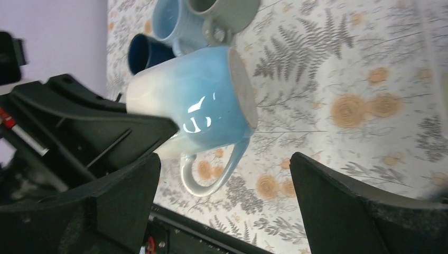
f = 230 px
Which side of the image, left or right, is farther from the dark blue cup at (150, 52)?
right

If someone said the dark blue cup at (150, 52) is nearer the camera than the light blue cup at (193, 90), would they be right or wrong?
wrong

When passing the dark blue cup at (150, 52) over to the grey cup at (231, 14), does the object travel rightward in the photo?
yes

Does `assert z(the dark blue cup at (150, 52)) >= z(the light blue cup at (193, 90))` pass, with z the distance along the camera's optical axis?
yes

